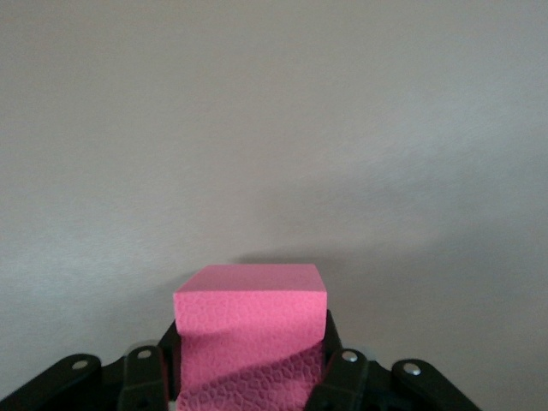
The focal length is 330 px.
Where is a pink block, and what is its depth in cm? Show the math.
Position in the image: (250, 321)
Edges: (182, 337), (322, 337)
Span in the image = 322 − 182 = 140 px
True span ≈ 5.4 cm
Distance from the camera = focal length × true span ÷ span in the image = 330 × 5.4 ÷ 140 = 12.7 cm
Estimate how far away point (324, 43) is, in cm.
22.1
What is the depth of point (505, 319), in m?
0.215
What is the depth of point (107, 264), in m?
0.208
